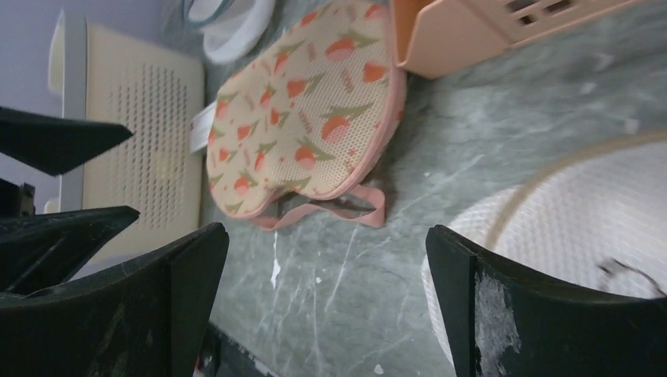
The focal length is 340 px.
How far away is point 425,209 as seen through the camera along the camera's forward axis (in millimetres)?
275

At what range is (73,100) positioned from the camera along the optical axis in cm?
44.0

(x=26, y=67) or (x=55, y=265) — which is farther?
(x=26, y=67)

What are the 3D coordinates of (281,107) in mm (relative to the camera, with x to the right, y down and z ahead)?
(-54, -74, 320)

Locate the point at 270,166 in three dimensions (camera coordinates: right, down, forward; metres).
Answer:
(-0.068, -0.020, 0.336)

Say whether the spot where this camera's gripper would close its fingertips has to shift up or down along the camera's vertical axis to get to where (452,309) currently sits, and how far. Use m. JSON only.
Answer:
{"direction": "down", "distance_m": 0.022}

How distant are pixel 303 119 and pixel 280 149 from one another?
43mm

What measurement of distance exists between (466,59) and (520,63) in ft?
0.114

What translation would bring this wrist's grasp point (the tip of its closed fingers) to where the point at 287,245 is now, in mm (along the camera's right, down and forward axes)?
(-57, 51, 259)

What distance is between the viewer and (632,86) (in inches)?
7.25

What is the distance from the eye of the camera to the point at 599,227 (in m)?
0.175

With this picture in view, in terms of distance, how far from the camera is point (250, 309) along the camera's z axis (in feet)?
1.542

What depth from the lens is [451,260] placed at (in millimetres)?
114

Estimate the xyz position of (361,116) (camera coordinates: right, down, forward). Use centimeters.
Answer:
(1.7, -5.4, 26.0)

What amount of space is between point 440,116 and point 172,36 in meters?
0.682

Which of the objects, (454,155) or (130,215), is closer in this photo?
(130,215)

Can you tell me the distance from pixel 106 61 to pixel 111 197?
19.1 centimetres

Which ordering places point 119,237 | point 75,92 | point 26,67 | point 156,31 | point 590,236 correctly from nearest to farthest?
point 590,236, point 75,92, point 119,237, point 26,67, point 156,31

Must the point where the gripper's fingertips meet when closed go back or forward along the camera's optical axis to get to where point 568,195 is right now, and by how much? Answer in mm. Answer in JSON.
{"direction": "forward", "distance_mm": 32}

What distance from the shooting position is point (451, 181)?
10.22 inches

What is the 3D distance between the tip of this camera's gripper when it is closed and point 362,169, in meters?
0.126

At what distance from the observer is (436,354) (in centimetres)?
26.6

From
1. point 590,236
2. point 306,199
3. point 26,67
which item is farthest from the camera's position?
point 26,67

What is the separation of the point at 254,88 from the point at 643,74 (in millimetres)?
333

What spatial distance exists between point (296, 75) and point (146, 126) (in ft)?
1.057

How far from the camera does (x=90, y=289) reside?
74mm

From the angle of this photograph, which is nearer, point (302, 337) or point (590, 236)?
point (590, 236)
